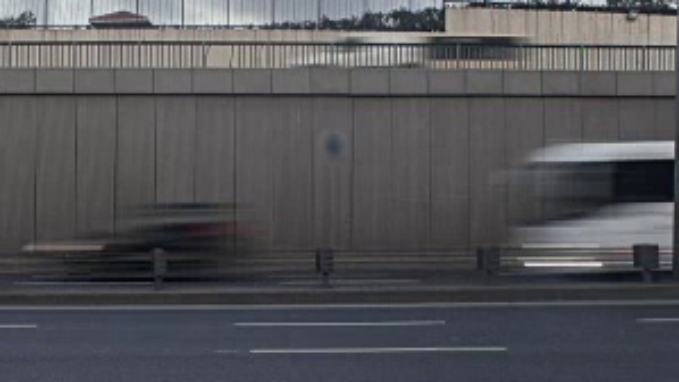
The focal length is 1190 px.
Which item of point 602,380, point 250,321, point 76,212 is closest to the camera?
point 602,380

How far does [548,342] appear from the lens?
50.3ft

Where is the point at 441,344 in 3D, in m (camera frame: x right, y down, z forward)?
(1.26, 1.91, 15.03)

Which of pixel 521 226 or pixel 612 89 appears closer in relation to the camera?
pixel 521 226

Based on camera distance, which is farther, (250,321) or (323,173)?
(323,173)

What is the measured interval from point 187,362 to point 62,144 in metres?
17.9

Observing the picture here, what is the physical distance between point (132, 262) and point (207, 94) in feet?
25.0

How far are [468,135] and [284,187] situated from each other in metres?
4.84

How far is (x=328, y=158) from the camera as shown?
30631mm

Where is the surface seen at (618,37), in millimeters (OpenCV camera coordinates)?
(9561, -5275, 42475)

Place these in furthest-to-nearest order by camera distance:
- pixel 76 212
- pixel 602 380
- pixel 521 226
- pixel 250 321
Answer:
pixel 76 212
pixel 521 226
pixel 250 321
pixel 602 380

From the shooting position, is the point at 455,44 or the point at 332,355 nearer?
the point at 332,355

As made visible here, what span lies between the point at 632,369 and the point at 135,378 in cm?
518

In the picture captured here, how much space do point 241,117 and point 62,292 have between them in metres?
10.1

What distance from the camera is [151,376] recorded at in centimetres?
1210

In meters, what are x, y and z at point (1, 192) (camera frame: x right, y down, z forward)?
(-8.63, 0.02, 29.86)

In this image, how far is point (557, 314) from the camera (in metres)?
19.2

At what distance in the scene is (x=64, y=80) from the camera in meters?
29.8

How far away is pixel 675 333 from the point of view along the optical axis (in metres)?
16.5

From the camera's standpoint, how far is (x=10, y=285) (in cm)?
2364

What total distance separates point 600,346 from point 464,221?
16.0 meters

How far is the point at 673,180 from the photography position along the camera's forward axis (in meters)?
25.1

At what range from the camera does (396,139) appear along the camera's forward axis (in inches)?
1211
